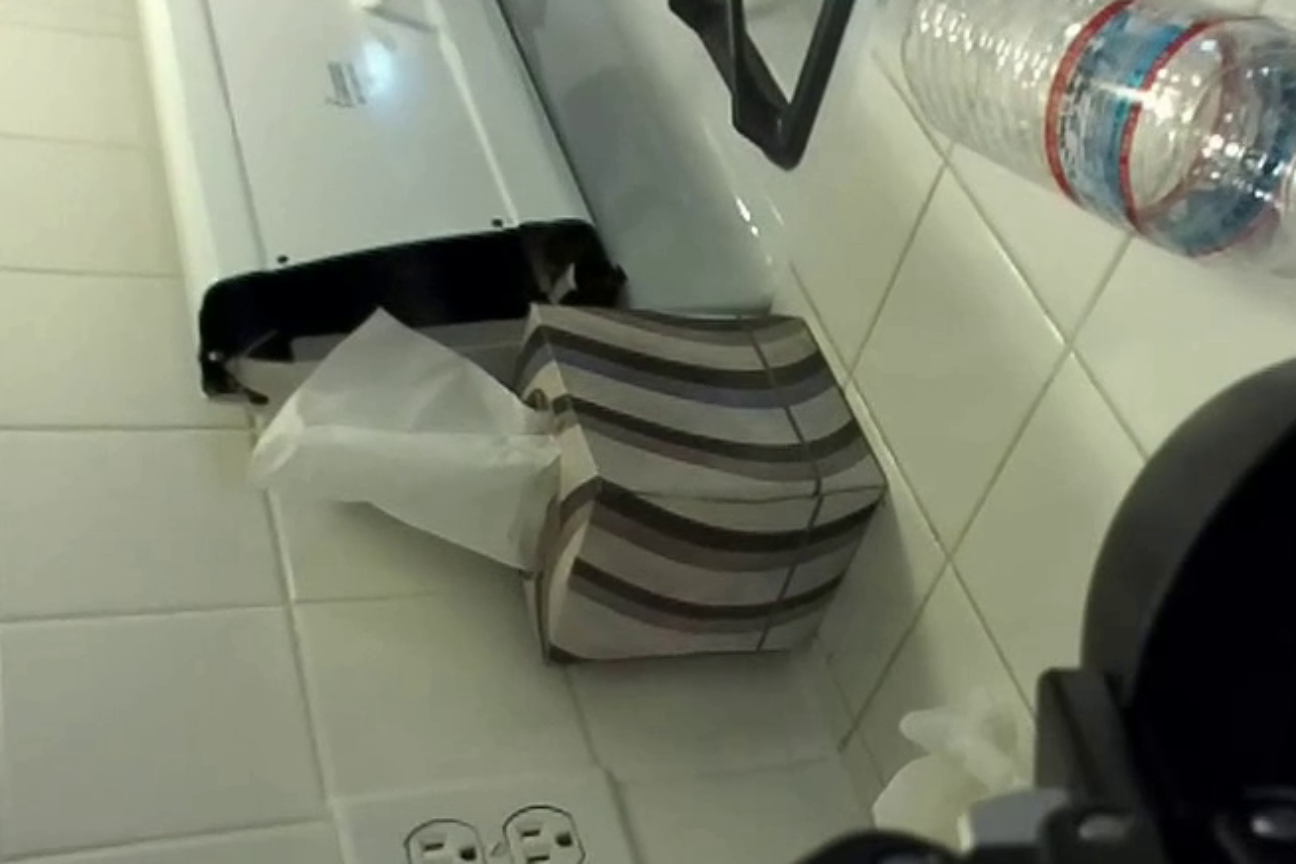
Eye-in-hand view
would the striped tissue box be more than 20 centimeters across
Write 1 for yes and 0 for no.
0
